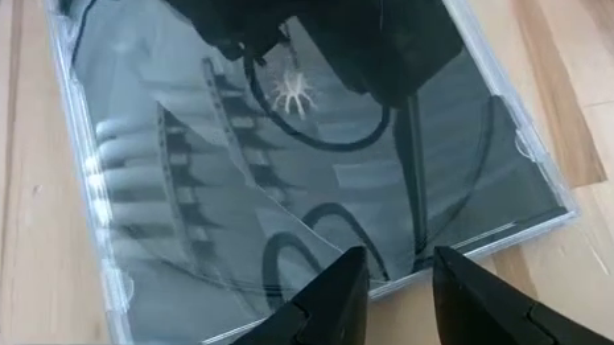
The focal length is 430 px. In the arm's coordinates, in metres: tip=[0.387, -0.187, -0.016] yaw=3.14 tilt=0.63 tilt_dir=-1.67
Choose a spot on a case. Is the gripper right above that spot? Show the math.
Case: pixel (300, 122)
Spot straight below the gripper: (399, 271)
Error right in the picture ≈ -0.029 m
Error up in the picture ≈ 0.045 m
Picture right, in the arm's axes = (cos(yaw), sin(yaw)) = (cos(3.14), sin(3.14)) = (-1.000, 0.002)
Picture up, in the arm's axes = (-sin(yaw), cos(yaw)) = (-0.002, -1.000)
Move = error right * picture right + error up * picture up = -0.029 * (-1.000, 0.002) + 0.045 * (-0.002, -1.000) = (0.029, -0.045) m
Target = tip + move = (0.387, -0.187) + (0.029, -0.045) = (0.416, -0.232) m
Distance to move = sqrt(0.029^2 + (-0.045)^2) = 0.054 m
Lined up (within 0.02 m)? 0.054 >= 0.02, so no
